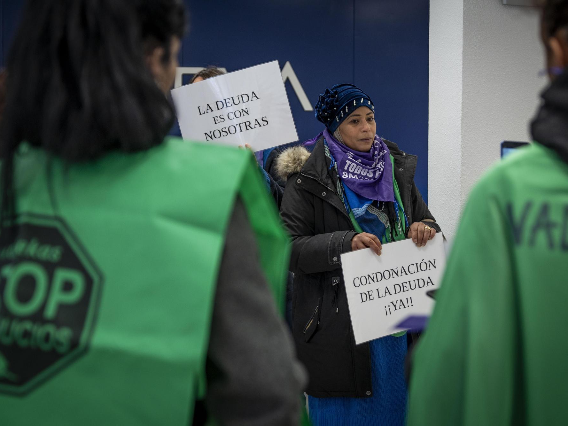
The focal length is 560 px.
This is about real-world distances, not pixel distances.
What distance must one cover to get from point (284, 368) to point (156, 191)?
1.20 ft

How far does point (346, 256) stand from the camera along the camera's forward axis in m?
2.45

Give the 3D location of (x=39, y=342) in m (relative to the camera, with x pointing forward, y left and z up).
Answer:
(0.90, 0.40, -0.21)

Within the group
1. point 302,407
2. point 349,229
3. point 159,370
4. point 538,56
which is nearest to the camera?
point 159,370

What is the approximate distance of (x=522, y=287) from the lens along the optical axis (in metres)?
0.94

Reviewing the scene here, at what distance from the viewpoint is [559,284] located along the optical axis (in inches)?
36.1

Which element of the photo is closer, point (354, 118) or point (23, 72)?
point (23, 72)

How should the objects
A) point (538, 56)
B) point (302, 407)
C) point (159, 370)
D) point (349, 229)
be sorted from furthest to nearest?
point (538, 56) → point (349, 229) → point (302, 407) → point (159, 370)

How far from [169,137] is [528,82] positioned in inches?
160

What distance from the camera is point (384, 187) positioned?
8.96ft

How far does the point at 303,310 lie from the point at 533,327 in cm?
177

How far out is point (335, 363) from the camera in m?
2.56

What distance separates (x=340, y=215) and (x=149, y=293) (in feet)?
6.15

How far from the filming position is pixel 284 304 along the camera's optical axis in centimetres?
293

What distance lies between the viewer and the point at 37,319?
906mm

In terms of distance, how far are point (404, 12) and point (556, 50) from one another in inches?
155

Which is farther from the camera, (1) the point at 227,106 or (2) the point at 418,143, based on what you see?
(2) the point at 418,143

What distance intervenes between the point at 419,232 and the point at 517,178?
1.63 m

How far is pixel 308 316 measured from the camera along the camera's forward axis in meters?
2.63

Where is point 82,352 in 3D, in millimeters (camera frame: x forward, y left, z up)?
(889, 322, -223)

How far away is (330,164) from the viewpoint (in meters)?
2.79

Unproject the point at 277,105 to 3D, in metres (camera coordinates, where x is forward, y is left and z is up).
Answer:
(2.94, 0.03, 0.57)

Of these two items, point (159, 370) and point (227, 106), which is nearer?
point (159, 370)
